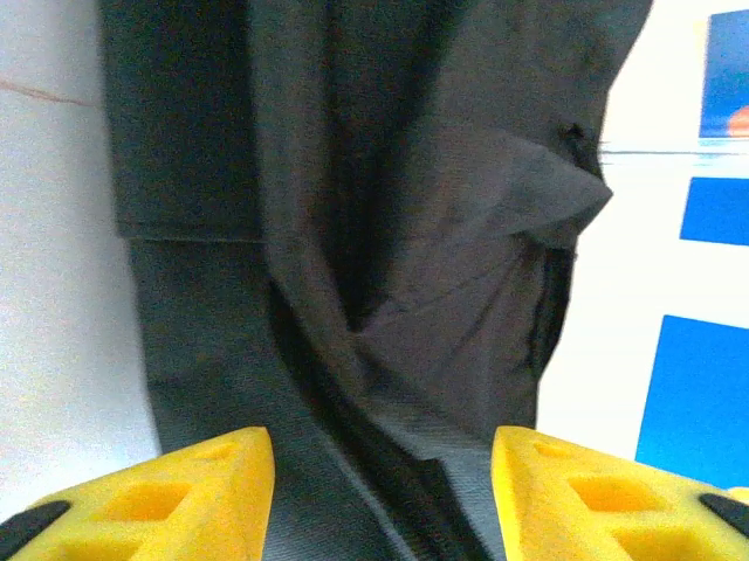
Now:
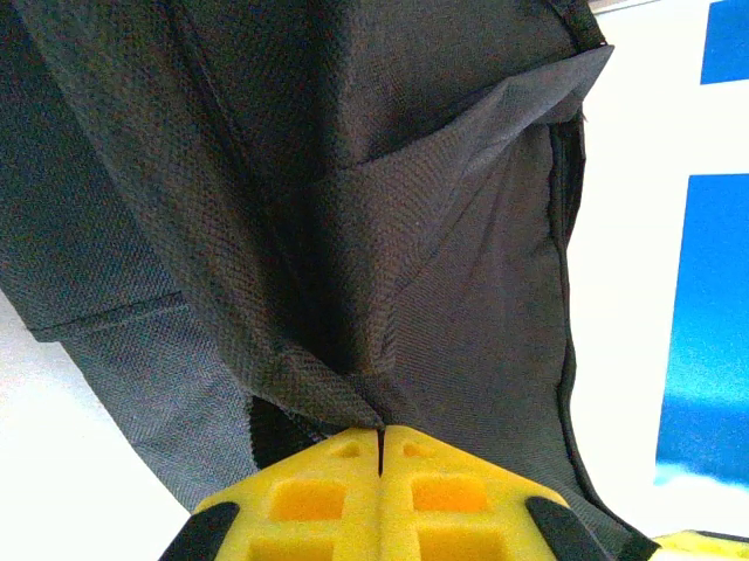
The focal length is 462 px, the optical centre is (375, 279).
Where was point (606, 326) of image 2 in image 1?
[577, 440]
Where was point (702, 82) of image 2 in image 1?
[682, 237]
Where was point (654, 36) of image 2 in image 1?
[645, 192]
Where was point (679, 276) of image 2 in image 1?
[649, 404]
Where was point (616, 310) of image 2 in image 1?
[588, 426]
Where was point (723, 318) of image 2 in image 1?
[686, 451]
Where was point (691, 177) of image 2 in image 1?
[665, 316]
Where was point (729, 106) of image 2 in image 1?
[703, 262]
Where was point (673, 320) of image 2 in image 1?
[640, 445]
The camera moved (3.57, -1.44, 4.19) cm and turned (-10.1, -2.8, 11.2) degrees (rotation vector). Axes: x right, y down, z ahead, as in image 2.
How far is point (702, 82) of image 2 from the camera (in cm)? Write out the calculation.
In image 1: (682, 237)
Lens distortion: small
With the camera's turn undone = (682, 237) rotated by (10.1, 2.8, -11.2) degrees = (707, 83)
Parallax in x = 707 − 702 = 5 px, too small to triangulate
Estimated depth ≈ 57.2 cm
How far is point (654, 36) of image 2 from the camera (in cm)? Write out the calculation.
In image 1: (645, 192)
Lens distortion: small
With the camera's turn undone = (645, 192) rotated by (10.1, 2.8, -11.2) degrees = (662, 41)
Parallax in x = 662 − 654 = 8 px, too small to triangulate
Estimated depth ≈ 59.7 cm
